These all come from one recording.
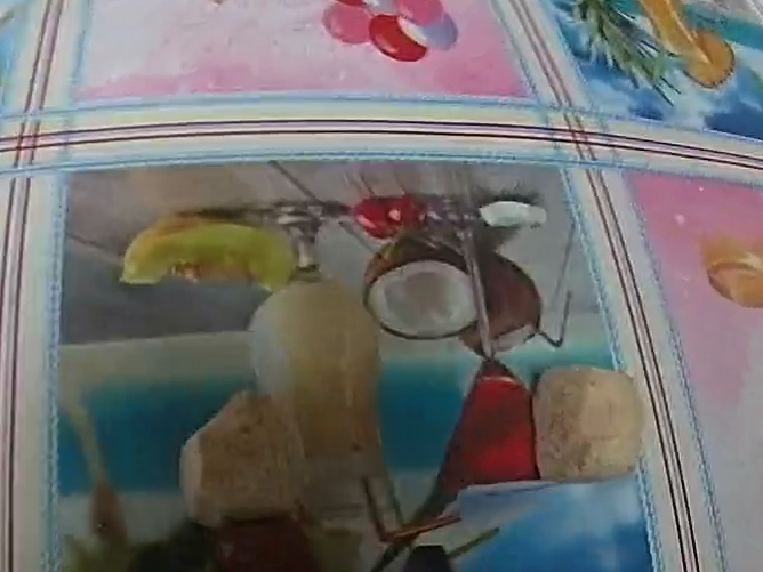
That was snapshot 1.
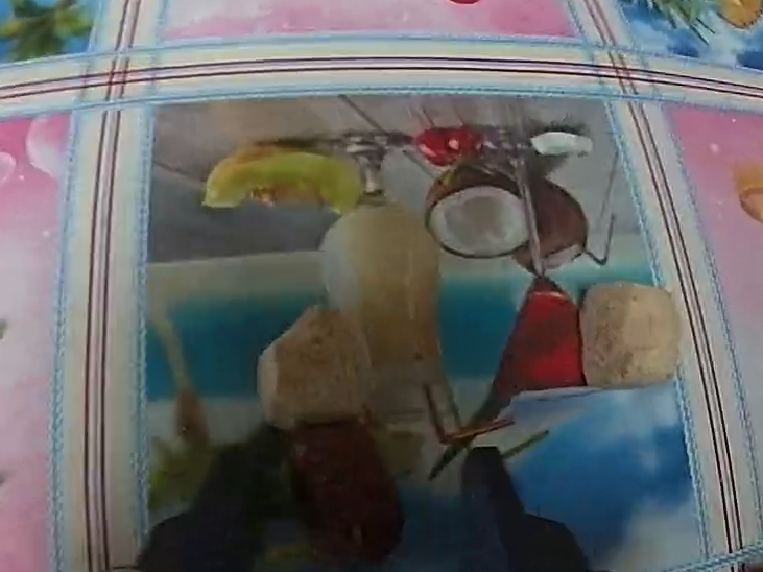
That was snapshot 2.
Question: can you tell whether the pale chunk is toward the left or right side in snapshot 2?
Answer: Right

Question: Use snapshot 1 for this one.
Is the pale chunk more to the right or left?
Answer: Right

